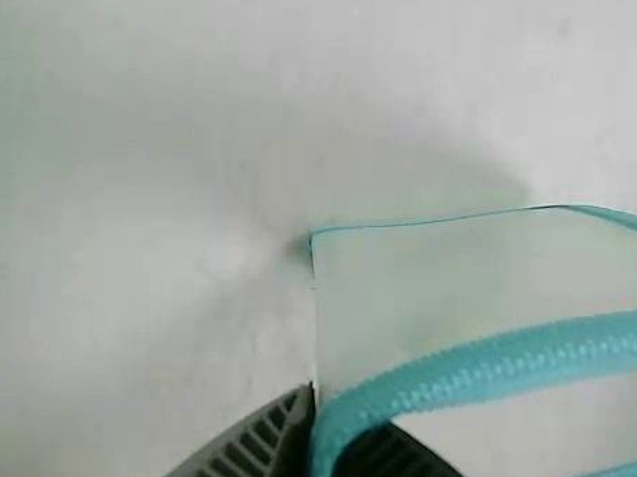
What's the camera's distance to pixel 175,54?
Answer: Approx. 30.5cm
What's the camera's distance to pixel 278,162?
Answer: Approx. 29.8cm
What's the camera's distance to pixel 170,452?
Answer: Approx. 27.8cm
What's the camera's distance to pixel 583,416?
Answer: Approx. 28.7cm
What's the camera's distance to pixel 325,74?
Answer: Approx. 30.4cm
What's the camera's distance to pixel 113,205?
Answer: Approx. 29.4cm
Estimate the distance from the camera to pixel 189,273.
Answer: Approx. 29.0cm
How far is pixel 583,416 away from pixel 325,74?
Answer: Approx. 20.3cm
